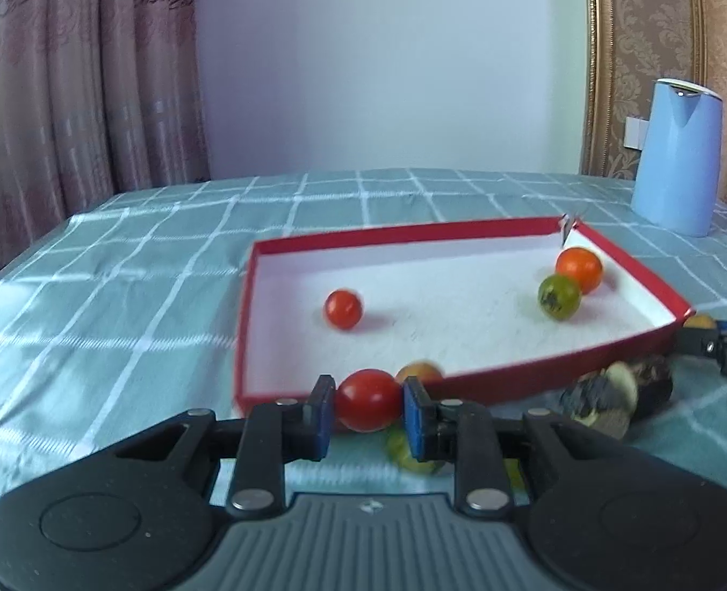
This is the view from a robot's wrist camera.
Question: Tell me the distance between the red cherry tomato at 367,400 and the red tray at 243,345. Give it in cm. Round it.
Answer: Around 10 centimetres

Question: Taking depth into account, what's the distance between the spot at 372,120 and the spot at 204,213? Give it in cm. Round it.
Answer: Around 80 centimetres

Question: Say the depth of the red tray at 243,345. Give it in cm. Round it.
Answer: Around 22 centimetres

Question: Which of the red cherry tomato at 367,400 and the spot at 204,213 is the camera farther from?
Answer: The spot at 204,213

